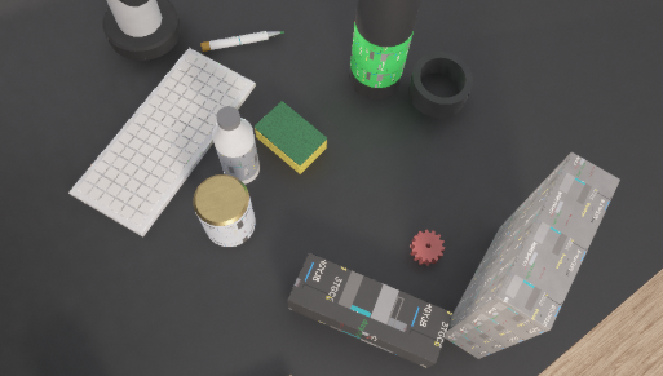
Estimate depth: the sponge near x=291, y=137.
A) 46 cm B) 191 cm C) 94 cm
C
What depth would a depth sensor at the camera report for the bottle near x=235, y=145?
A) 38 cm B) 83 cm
B
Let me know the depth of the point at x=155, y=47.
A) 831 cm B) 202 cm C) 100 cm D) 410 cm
C
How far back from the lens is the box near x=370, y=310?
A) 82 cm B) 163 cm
A
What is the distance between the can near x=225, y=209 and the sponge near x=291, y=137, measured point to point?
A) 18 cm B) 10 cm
A
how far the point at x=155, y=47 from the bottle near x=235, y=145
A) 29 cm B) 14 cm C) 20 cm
A
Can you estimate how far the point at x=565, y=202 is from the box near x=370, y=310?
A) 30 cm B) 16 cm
A
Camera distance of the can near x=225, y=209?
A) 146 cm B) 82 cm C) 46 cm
B
